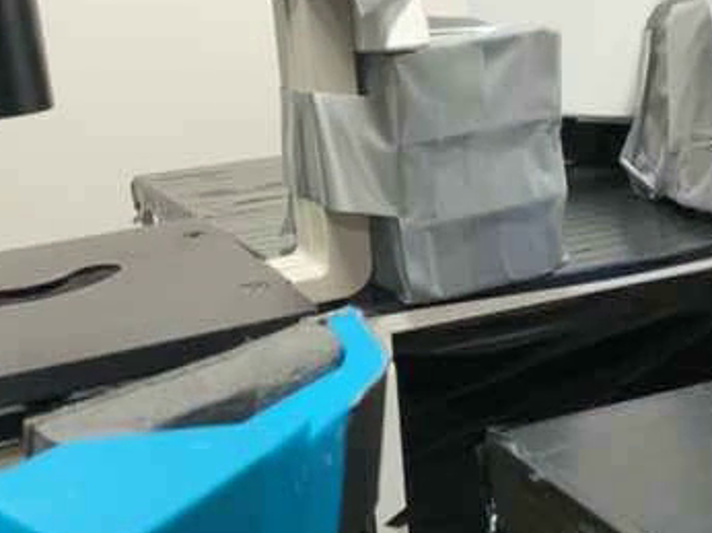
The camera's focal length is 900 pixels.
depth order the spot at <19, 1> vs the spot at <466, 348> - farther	The spot at <466, 348>.
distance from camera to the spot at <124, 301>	355 millimetres.
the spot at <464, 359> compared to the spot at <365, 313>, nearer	The spot at <365, 313>.
